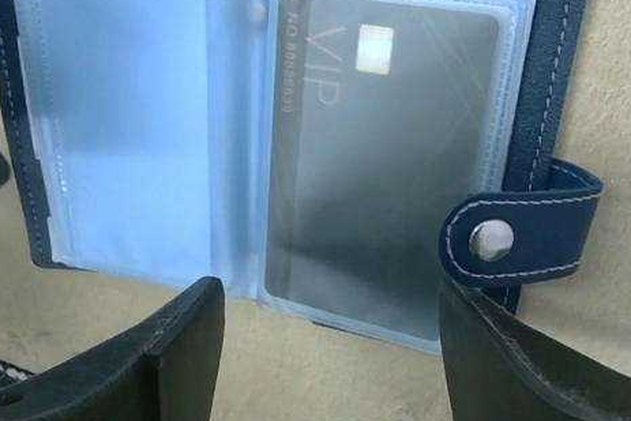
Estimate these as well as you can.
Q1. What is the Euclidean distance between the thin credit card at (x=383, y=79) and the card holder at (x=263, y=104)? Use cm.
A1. ~3.4 cm

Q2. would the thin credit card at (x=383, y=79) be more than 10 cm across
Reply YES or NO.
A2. NO

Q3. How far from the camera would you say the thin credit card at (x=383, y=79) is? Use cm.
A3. Roughly 14.3 cm from the viewpoint.

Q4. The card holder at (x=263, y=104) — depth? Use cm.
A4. 15.6 cm, roughly.

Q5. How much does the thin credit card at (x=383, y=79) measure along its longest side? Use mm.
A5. Probably 86 mm.

